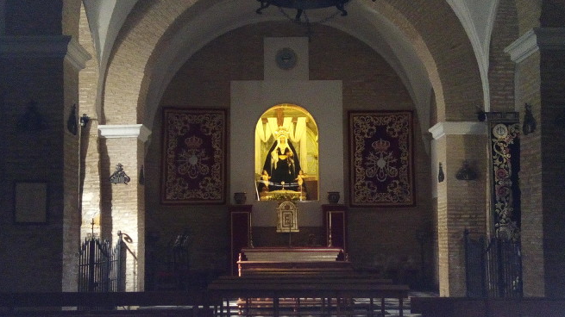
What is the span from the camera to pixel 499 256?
10956 millimetres

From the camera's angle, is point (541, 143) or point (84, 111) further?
point (84, 111)

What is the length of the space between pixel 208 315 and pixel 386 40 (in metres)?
12.1

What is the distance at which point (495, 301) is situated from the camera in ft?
20.2

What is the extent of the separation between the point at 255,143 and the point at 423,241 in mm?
4647

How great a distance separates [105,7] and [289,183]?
733 centimetres

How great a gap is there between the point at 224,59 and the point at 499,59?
766cm

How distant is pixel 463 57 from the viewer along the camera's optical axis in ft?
44.0

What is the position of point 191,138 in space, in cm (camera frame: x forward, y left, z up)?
(1837, 217, 48)

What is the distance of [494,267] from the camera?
38.2ft

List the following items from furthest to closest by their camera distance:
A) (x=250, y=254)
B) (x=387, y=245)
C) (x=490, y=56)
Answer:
1. (x=387, y=245)
2. (x=250, y=254)
3. (x=490, y=56)

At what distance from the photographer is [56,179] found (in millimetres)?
8351

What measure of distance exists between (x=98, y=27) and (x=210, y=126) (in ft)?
20.5

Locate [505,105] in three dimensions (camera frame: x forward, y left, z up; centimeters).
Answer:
(1299, -372, 88)

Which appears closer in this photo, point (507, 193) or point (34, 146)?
point (34, 146)

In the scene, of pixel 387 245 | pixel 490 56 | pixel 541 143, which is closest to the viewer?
pixel 541 143

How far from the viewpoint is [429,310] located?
20.8 feet

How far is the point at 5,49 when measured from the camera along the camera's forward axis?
8.42 m

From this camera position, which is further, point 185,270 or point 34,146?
point 185,270

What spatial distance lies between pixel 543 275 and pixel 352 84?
11.1 m

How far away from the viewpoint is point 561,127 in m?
8.21

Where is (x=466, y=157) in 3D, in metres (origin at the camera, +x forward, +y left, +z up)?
(13.57, -3.22, 0.02)

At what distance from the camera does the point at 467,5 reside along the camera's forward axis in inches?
494
